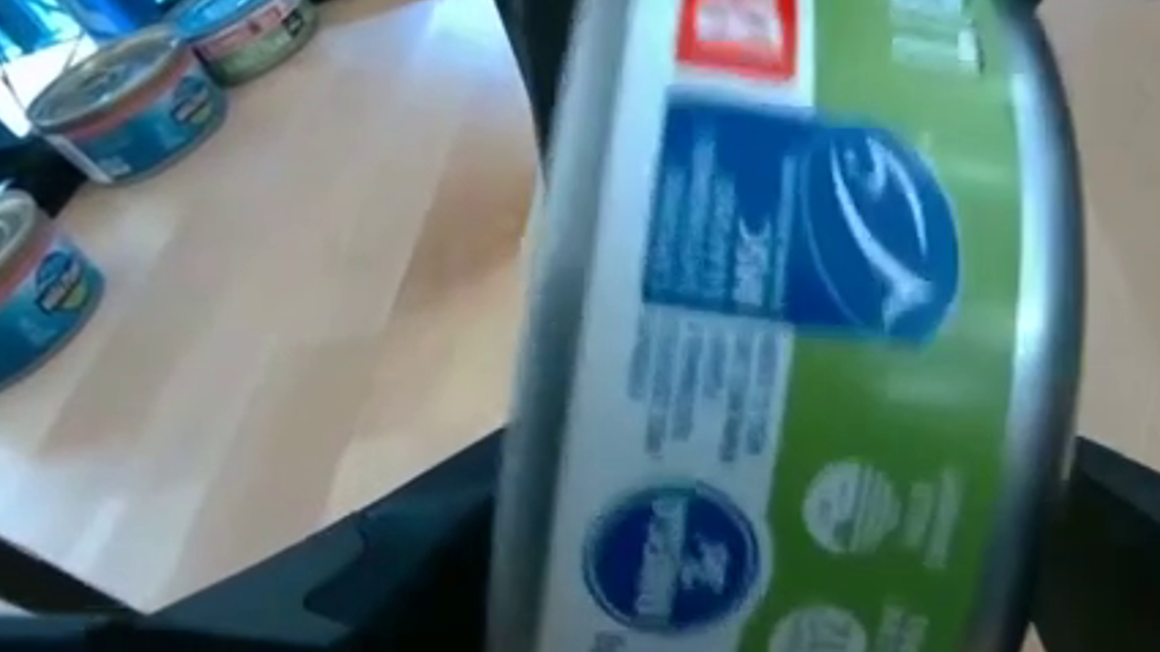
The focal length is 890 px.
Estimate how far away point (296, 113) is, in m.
0.443
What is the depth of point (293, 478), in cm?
26.8
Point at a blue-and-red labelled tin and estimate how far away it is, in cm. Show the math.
Position in the image: (135, 105)
Edges: (66, 156), (198, 59)
Size in pixels = sqrt((198 - 66)**2 + (156 - 59)**2) = 164 px
Real size ~ 7.9 cm
Distance = focal length * real size / size in pixels = 890 * 7.9 / 164 = 42.9 cm
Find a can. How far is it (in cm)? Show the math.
Position in the image: (790, 451)
Edges: (528, 329), (1070, 413)
Size in pixels = sqrt((1070 - 528)**2 + (413 - 329)**2) = 548 px
Real size ~ 3.8 cm
Distance = focal length * real size / size in pixels = 890 * 3.8 / 548 = 6.2 cm
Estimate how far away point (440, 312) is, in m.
0.301
